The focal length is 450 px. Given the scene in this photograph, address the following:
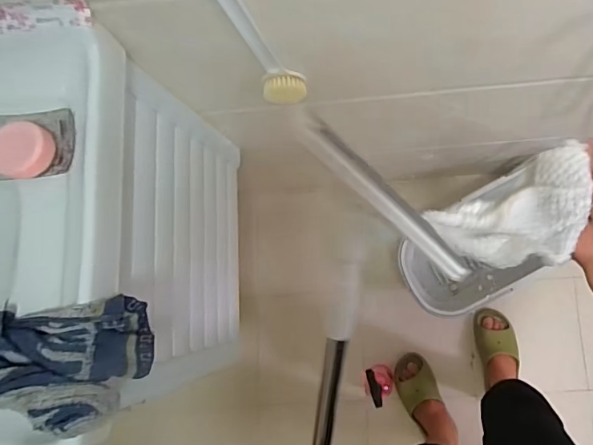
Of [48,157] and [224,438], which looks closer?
[48,157]

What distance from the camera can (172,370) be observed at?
2.337ft

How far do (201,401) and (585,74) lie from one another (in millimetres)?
1237

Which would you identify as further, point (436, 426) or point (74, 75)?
point (436, 426)

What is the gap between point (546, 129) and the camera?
89.3 centimetres

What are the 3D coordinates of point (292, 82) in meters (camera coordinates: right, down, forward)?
(0.000, -0.212, 0.689)

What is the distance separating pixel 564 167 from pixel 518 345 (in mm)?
944

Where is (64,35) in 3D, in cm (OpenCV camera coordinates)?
(-25.5, -21.3, 57.0)

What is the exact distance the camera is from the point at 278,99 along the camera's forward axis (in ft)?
2.31

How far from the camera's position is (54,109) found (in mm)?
626

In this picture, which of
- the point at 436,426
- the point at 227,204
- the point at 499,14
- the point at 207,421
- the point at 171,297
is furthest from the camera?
the point at 207,421

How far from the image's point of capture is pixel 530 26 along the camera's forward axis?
21.61 inches

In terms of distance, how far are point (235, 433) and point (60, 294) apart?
0.96m

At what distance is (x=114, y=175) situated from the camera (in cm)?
58.1

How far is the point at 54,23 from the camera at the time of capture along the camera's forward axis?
1.859ft

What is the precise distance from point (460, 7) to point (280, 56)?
0.817 ft

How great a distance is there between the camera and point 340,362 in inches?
15.52

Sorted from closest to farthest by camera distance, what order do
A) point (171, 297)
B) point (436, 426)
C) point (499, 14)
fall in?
point (499, 14) → point (171, 297) → point (436, 426)

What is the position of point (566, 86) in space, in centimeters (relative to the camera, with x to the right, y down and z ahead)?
(45.6, -23.1, 68.8)

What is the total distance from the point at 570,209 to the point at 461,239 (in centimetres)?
9.8

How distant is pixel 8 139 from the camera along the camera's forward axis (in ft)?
1.93

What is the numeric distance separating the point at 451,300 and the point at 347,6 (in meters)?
0.94

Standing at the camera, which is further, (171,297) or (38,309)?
(171,297)
